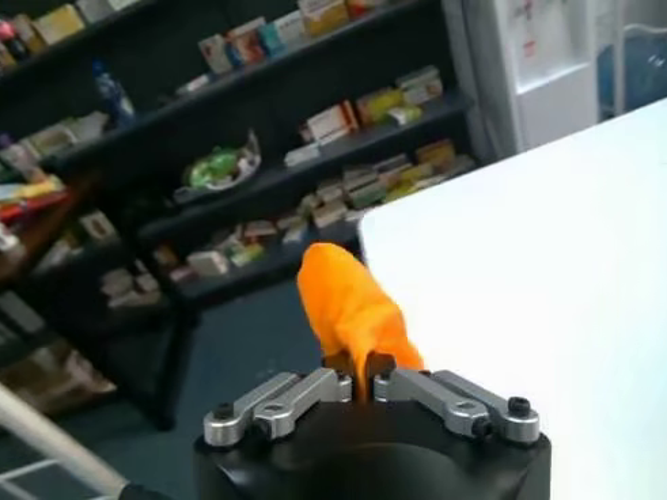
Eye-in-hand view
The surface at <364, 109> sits 67.9 in from the camera.
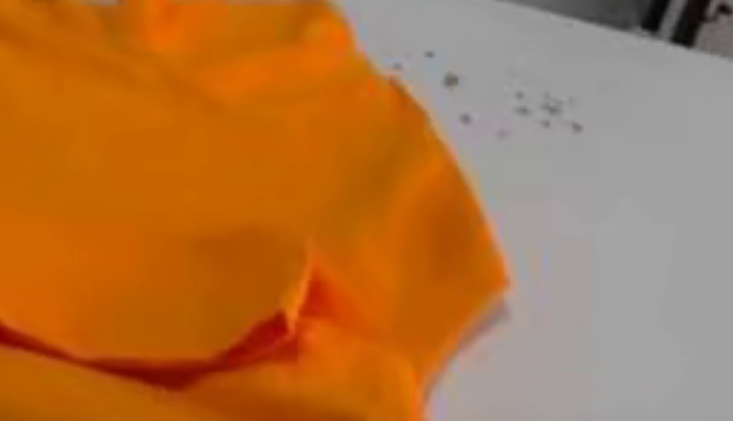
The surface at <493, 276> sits 13.2 in from the camera.
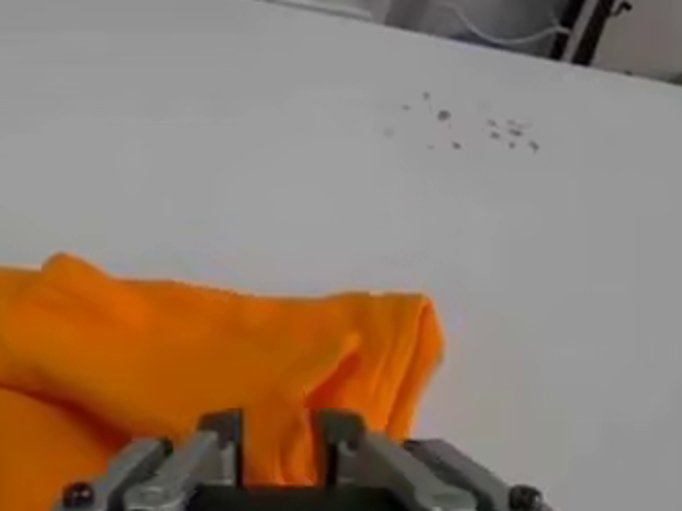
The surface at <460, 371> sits 13.3 in from the camera.
